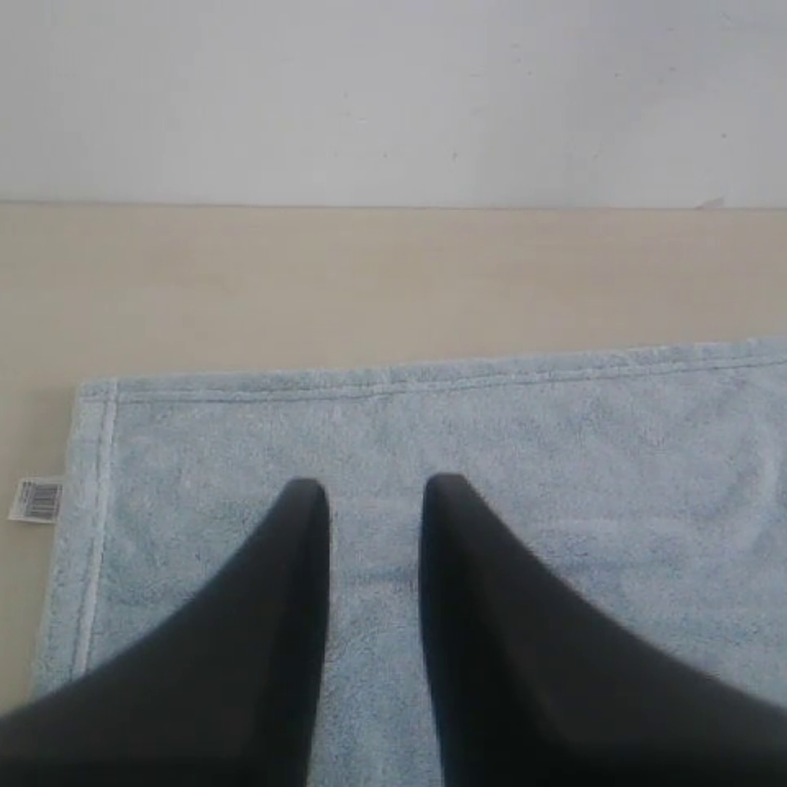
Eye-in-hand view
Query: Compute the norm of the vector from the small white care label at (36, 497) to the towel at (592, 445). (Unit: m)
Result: I get 0.291 m.
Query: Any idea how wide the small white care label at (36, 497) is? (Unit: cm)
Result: It's about 2.2 cm across.
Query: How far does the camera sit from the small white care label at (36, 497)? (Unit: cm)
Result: Maybe 40.4 cm.
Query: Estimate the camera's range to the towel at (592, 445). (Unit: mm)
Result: Around 445 mm.
